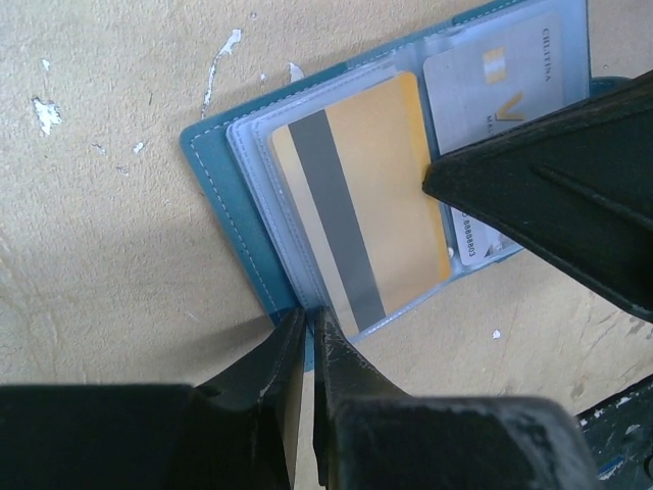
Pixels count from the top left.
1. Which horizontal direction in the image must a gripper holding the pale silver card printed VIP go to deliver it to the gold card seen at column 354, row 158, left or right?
left
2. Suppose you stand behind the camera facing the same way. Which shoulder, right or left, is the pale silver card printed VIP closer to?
right
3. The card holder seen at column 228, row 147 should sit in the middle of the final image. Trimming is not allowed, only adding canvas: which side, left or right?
left
